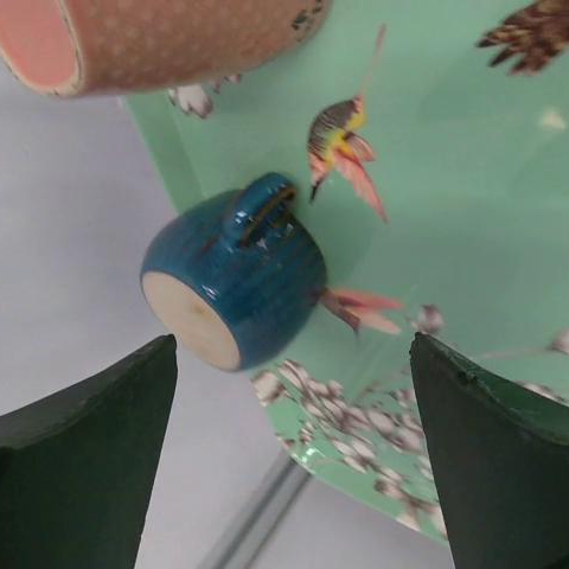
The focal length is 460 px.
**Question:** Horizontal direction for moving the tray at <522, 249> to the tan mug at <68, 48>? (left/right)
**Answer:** Left

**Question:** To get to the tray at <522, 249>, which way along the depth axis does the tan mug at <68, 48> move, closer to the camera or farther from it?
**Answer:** Farther

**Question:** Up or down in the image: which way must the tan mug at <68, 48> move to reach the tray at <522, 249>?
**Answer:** Down

